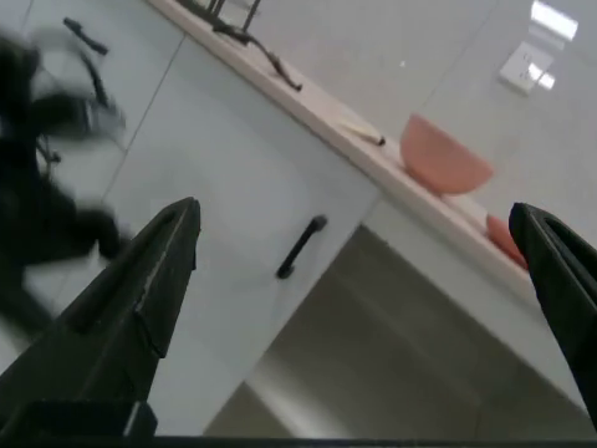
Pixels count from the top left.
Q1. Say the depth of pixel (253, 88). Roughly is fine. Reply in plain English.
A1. Looks like 0.56 meters.

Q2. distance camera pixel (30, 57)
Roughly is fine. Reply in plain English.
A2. Pixel (30, 57) sits about 0.27 meters away.

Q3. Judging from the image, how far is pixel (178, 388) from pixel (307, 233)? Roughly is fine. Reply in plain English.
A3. About 0.36 meters apart.

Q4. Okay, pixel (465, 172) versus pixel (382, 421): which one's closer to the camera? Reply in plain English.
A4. Pixel (465, 172) is closer.

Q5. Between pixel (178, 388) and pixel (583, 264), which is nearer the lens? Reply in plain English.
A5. It looks like pixel (583, 264) is nearer.

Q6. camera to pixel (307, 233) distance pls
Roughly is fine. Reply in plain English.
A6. I'd say 0.51 meters.

